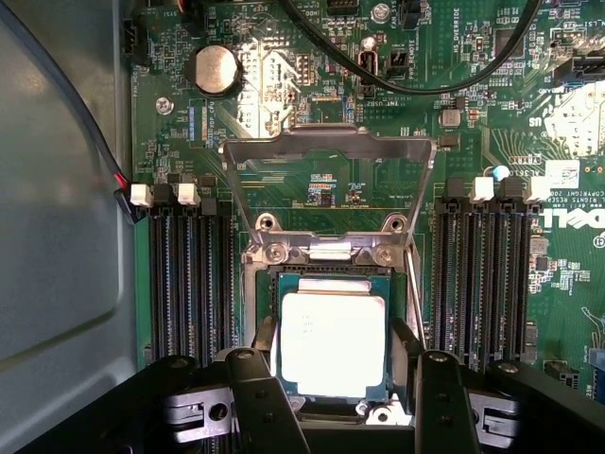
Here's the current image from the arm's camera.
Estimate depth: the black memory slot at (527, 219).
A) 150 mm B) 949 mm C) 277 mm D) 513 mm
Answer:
A
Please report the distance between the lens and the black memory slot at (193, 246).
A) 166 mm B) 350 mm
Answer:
A
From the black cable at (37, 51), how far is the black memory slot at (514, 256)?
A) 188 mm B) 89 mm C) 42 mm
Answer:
A
